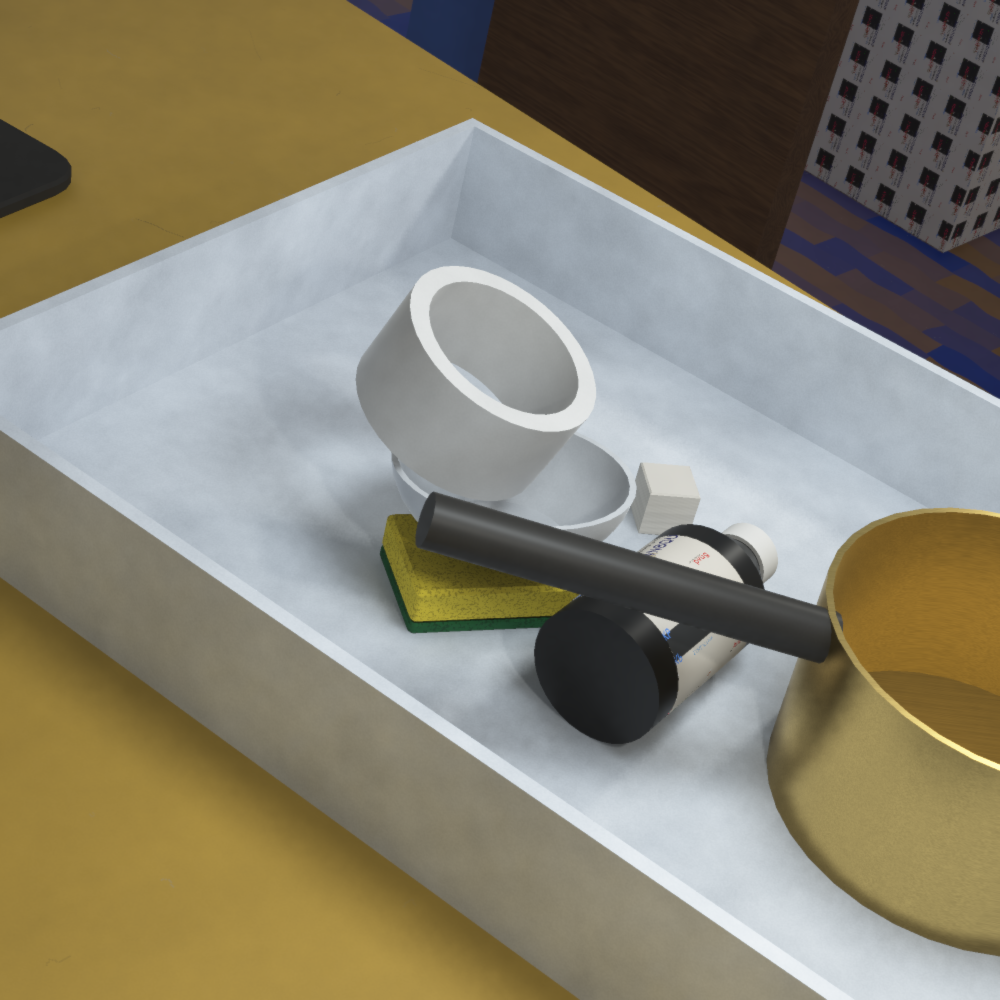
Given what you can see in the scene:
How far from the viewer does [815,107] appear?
230.1cm

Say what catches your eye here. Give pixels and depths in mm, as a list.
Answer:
- block (664,497): 964 mm

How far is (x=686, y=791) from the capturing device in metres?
0.842

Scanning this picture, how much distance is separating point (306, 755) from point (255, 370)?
11.40 inches

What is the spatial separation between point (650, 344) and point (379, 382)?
27.9 cm

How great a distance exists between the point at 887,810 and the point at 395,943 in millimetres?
196

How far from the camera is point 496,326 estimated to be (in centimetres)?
91.7

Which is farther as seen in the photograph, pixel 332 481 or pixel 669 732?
pixel 332 481

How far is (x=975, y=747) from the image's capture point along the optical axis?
0.895m

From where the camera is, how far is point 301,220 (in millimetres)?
1029

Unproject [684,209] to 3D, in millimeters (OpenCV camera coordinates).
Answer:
(223, -351, 2448)

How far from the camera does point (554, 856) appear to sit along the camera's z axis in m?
0.724

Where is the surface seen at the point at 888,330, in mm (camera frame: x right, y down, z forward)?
(599, -261, 3125)

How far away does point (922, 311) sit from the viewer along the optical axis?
319.4 cm

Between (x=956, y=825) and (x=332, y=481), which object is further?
(x=332, y=481)

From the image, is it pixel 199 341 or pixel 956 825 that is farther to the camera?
pixel 199 341

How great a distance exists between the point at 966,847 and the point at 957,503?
29.8 cm

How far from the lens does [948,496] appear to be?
40.71 inches
